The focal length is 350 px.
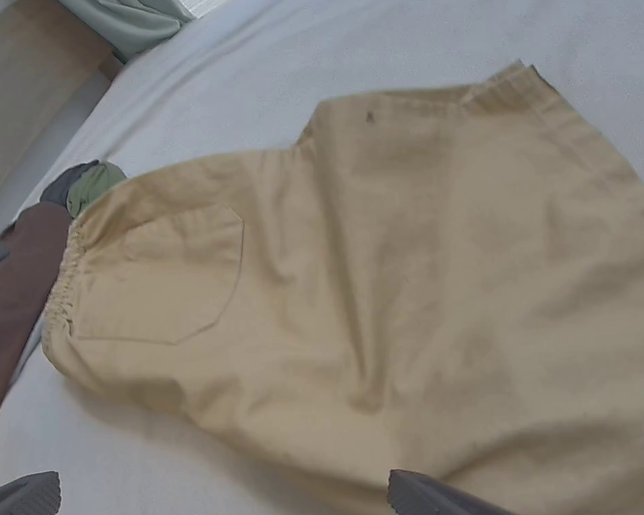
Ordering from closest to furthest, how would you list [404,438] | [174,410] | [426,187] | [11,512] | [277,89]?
1. [11,512]
2. [404,438]
3. [174,410]
4. [426,187]
5. [277,89]

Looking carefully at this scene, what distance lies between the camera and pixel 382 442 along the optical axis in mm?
156

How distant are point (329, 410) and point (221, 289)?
11.3cm

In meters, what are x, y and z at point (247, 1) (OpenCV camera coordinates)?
(-0.158, -0.695, 0.845)

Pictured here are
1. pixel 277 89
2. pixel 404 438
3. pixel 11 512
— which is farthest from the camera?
pixel 277 89

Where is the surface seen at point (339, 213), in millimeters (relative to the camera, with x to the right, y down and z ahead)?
(10, -25, 210)

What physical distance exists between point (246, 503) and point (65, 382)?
0.244 meters

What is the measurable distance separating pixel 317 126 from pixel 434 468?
21.8 cm

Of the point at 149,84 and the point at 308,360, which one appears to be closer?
the point at 308,360

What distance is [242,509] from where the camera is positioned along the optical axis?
6.12 inches

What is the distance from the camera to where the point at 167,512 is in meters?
0.165

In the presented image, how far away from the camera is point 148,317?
22.1 cm

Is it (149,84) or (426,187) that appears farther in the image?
(149,84)

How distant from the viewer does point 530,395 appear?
14.4 cm

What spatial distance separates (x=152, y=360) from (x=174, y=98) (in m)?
0.564

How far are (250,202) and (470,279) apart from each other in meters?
0.156

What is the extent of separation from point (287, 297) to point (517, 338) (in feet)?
0.418

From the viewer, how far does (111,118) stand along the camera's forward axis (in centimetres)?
73.5

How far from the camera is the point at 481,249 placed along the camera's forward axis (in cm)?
19.4

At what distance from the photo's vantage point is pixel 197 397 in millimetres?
163

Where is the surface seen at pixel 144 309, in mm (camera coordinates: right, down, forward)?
(-125, 36, 230)

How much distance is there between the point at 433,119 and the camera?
24.2cm
